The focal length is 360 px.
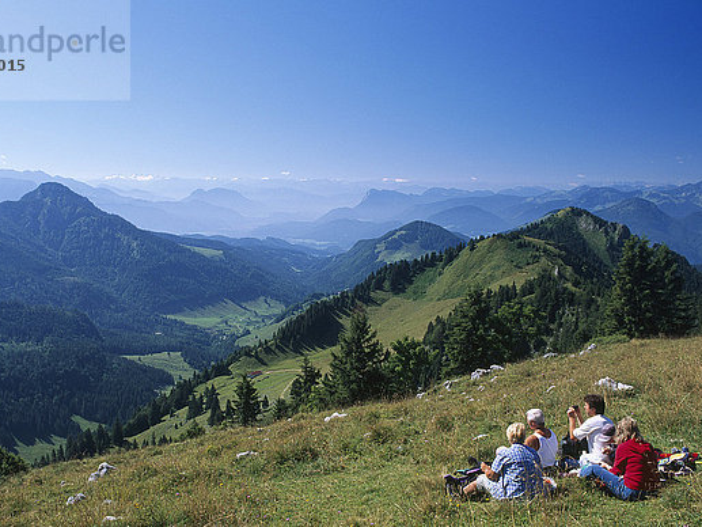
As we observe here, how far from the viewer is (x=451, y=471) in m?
9.10

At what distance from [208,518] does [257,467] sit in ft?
12.3

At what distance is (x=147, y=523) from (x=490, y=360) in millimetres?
37441

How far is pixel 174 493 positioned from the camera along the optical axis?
1042cm

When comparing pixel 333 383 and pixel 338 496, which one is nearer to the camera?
pixel 338 496

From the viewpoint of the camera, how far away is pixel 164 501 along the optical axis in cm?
935

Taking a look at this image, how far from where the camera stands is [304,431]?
15.5m

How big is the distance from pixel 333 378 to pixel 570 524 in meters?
37.9

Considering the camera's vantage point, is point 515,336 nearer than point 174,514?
No

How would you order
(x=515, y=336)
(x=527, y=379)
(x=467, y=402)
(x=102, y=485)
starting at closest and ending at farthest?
(x=102, y=485), (x=467, y=402), (x=527, y=379), (x=515, y=336)

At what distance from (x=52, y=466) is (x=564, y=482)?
92.2ft

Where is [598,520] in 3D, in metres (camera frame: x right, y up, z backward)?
(4.18, -4.39, -6.34)

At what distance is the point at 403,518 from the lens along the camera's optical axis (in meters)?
7.15

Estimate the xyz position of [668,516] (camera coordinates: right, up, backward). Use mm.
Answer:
(5283, -4248, -6298)

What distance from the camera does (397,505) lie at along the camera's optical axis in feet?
25.1

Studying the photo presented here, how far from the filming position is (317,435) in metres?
14.2

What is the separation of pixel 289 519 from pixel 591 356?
832 inches

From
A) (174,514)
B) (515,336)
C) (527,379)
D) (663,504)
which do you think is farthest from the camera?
(515,336)

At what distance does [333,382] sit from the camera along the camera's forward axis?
1635 inches

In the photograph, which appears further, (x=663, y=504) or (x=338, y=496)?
(x=338, y=496)

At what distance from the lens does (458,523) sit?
22.0 feet

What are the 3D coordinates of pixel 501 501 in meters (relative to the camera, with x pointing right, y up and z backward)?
(2.88, -4.61, -7.09)

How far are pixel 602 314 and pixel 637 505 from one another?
2866 inches
